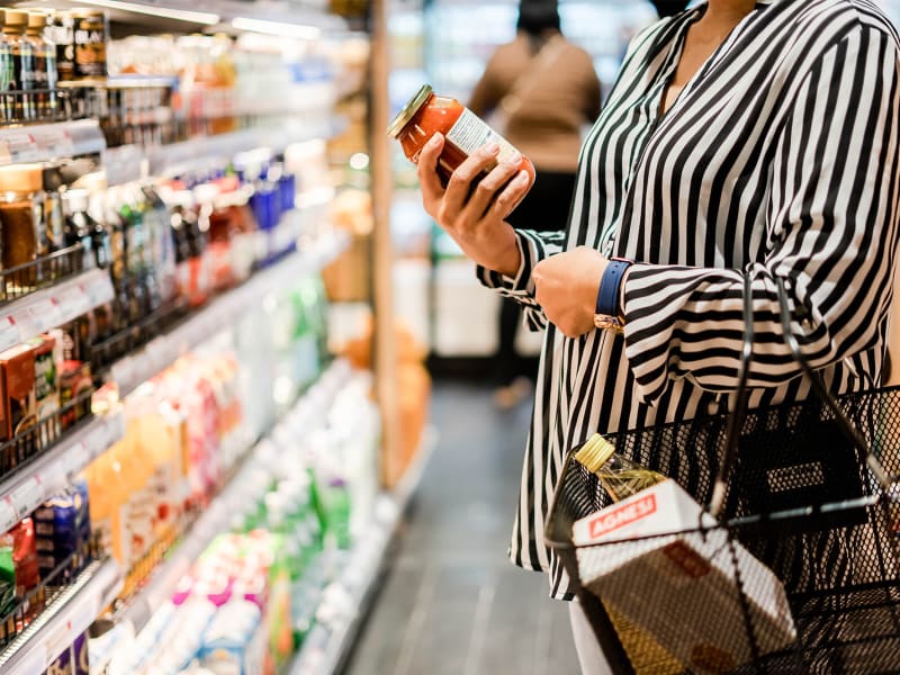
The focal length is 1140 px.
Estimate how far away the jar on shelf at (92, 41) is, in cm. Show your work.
Opposite edges: (90, 11), (90, 78)
Real size ≈ 10.5 cm
Size in pixels = 78 − 11 = 67 px
Depth = focal length × real size / size in pixels = 1140 × 10.5 / 67 = 178.7 cm
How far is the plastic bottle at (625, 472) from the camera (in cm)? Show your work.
Opposite edges: (582, 444), (650, 487)
Real size ≈ 8.8 cm
Size in pixels = √((650 − 582)² + (487 − 444)²) = 80 px
Depth = focal length × real size / size in pixels = 1140 × 8.8 / 80 = 125.4 cm
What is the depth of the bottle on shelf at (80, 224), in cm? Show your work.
Opposite edges: (72, 189), (83, 267)
Real size ≈ 13.0 cm
Size in pixels = √((83 − 72)² + (267 − 189)²) = 79 px
Depth = focal length × real size / size in pixels = 1140 × 13.0 / 79 = 187.6 cm
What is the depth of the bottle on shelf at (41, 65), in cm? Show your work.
Opposite edges: (37, 12), (49, 115)
Real size ≈ 15.1 cm
Size in pixels = √((49 − 37)² + (115 − 12)²) = 104 px
Depth = focal length × real size / size in pixels = 1140 × 15.1 / 104 = 165.5 cm
